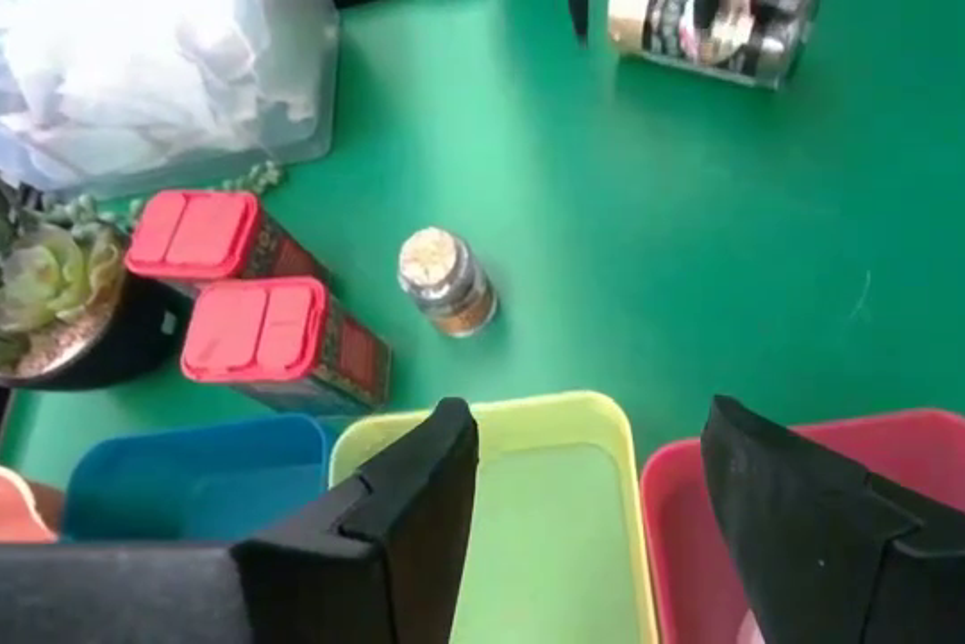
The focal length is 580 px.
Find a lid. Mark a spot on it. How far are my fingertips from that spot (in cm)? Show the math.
Where the fingertips would meet: pixel (588, 431), depth ≈ 11.0 cm
Lid: pixel (256, 315), depth ≈ 23.0 cm
Forward = object depth - fingertip depth = 23.0 - 11.0 = 12.0 cm
Right of the fingertips ≈ -12.1 cm
Down from the fingertips ≈ -2.5 cm
Distance = √(forward² + right² + down²) = √(12.0² + (-12.1)² + (-2.5)²) = 17.2 cm
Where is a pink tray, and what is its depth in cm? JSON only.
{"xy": [919, 446], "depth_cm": 20.5}
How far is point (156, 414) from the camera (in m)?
0.315
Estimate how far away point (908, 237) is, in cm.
29.5
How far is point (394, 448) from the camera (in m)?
0.083
